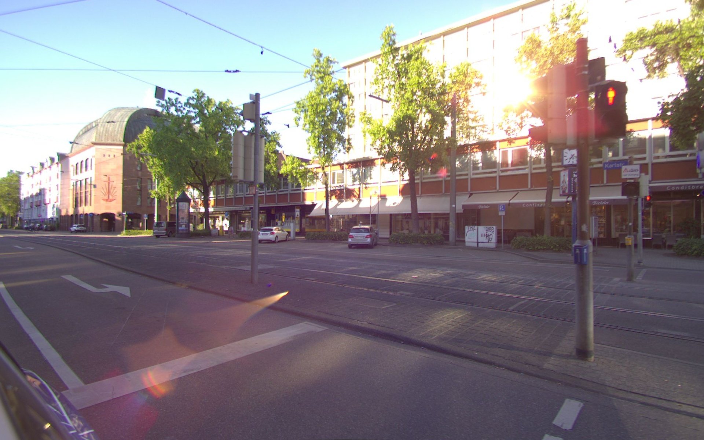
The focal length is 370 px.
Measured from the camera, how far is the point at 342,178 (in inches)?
1726

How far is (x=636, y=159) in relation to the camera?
890 inches

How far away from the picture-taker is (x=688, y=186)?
21.0 metres

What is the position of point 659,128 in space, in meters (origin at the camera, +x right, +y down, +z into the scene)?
(18.66, -5.23, 21.81)

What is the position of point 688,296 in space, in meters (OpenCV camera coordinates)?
(7.09, 1.57, 7.58)

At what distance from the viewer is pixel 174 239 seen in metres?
43.3

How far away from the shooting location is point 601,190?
23.7 m

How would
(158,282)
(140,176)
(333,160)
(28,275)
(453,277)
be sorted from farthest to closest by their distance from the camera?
1. (140,176)
2. (333,160)
3. (28,275)
4. (453,277)
5. (158,282)

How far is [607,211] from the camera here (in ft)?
82.1

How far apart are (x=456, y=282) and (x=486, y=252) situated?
15.1 m

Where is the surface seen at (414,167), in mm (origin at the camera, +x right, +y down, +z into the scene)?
(4613, -3431, 25000)

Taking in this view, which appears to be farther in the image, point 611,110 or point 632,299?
point 632,299

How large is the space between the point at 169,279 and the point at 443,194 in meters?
25.1

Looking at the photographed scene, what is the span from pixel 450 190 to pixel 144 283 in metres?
25.6

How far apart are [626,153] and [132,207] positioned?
74.8 metres

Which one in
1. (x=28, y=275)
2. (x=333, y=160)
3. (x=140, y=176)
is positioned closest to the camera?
(x=28, y=275)

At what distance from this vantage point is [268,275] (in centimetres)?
1062

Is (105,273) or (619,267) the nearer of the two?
(105,273)

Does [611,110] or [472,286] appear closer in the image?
[611,110]

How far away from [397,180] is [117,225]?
58.4 metres

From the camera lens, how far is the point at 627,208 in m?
24.4

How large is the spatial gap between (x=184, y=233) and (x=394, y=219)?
23.8 metres

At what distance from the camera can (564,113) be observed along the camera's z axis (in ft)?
12.7
